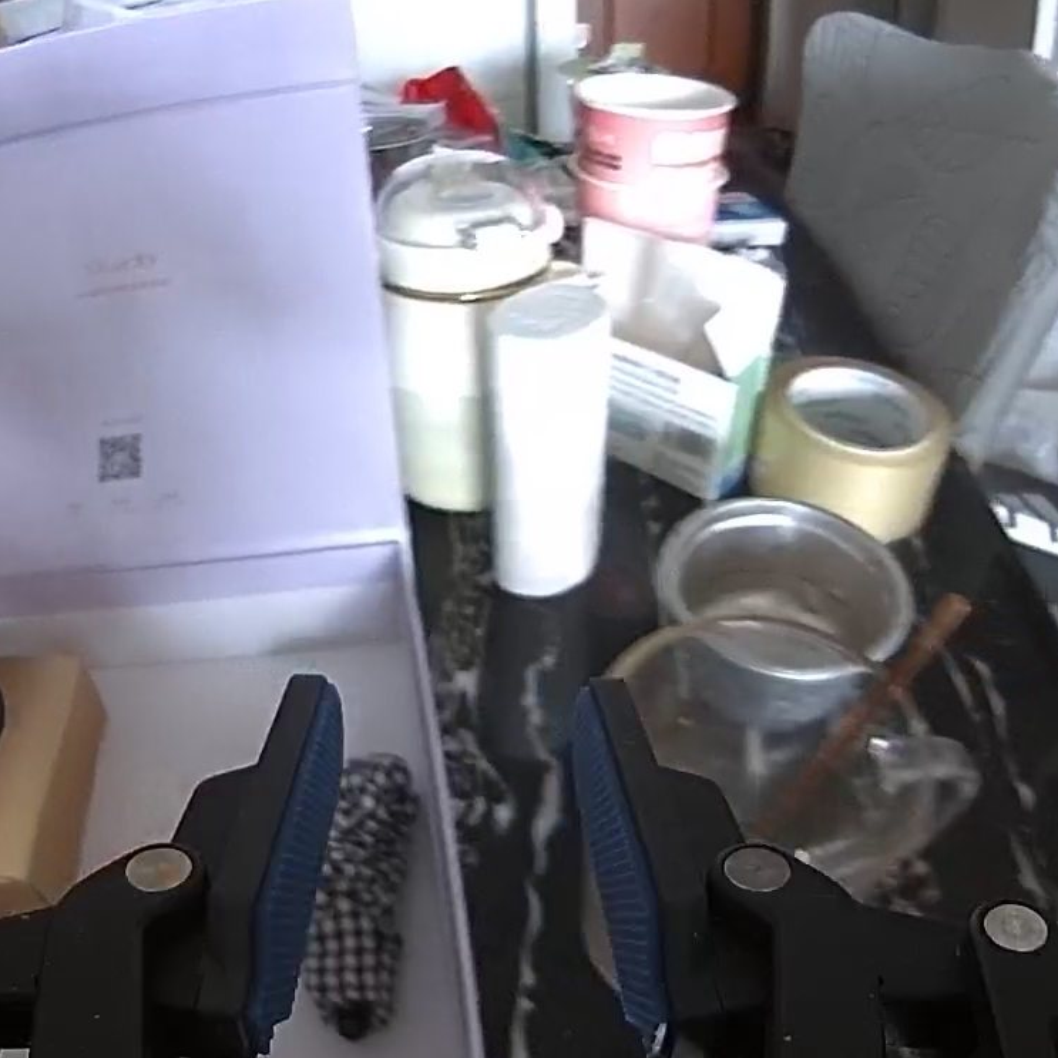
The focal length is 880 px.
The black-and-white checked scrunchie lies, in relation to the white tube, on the left side of it in the image.
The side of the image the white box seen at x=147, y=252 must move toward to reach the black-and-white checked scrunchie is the right.
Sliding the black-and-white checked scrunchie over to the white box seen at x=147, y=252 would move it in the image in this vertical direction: up.
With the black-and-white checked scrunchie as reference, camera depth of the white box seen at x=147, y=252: farther.
